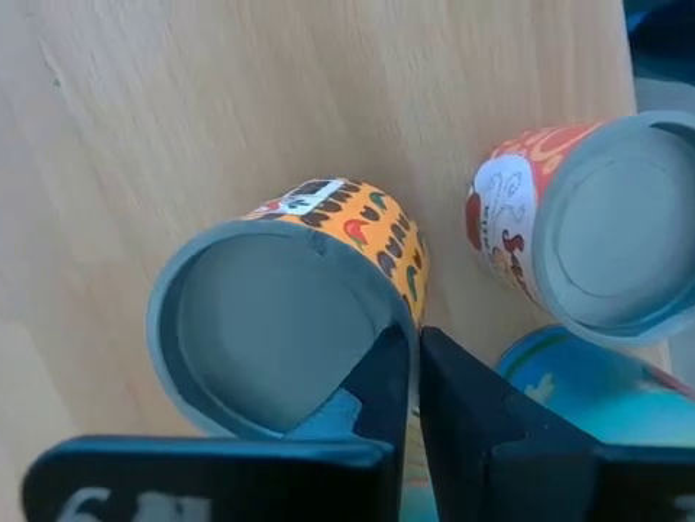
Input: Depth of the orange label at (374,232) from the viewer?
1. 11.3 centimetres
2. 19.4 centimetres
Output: 1.
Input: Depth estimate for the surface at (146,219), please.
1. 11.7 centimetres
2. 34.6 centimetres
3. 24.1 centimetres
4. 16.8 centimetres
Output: 4.
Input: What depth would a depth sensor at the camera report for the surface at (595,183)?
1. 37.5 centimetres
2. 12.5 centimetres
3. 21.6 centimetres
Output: 2.
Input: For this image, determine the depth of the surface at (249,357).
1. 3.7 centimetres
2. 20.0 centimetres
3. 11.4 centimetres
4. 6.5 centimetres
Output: 3.
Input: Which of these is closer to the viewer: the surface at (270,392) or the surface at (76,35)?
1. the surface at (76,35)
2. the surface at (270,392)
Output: 2.
